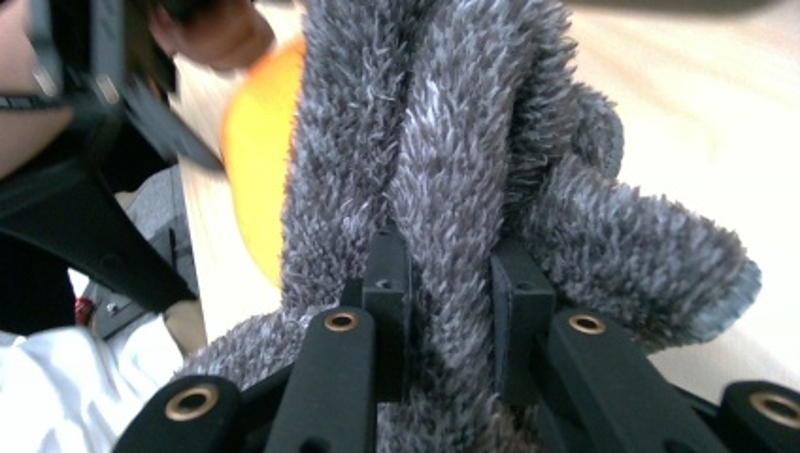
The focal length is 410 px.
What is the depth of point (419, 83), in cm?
8.0
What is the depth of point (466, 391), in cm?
7.7
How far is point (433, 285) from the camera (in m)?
0.08
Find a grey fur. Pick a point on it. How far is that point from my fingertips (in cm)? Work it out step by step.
Where the fingertips would meet: pixel (432, 250), depth: about 11.2 cm
Grey fur: pixel (444, 170), depth: about 7.9 cm
Forward = object depth - fingertip depth = 7.9 - 11.2 = -3.3 cm
Right of the fingertips: about 0.0 cm
Down from the fingertips: about -1.7 cm
Distance = sqrt(forward^2 + right^2 + down^2) = sqrt((-3.3)^2 + 0.0^2 + (-1.7)^2) = 3.7 cm
